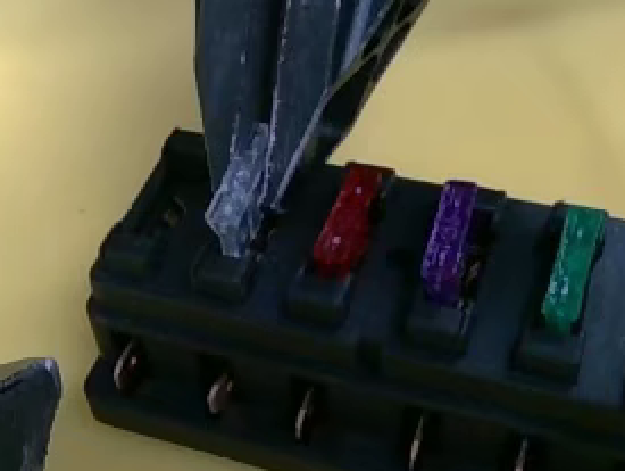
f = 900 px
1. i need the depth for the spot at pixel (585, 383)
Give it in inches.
Measured from the camera, the spot at pixel (585, 383) is 4.7 inches away.
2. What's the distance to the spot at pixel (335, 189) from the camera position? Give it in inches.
The estimated depth of the spot at pixel (335, 189) from the camera is 5.8 inches.
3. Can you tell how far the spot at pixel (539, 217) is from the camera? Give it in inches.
From the lens, the spot at pixel (539, 217) is about 5.4 inches away.
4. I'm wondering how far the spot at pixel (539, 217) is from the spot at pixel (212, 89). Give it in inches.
A string stretched from the spot at pixel (212, 89) to the spot at pixel (539, 217) would measure 2.1 inches.
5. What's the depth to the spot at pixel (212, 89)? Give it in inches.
Measured from the camera, the spot at pixel (212, 89) is 5.3 inches away.
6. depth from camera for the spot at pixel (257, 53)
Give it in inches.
From where the picture was taken, the spot at pixel (257, 53) is about 5.2 inches away.
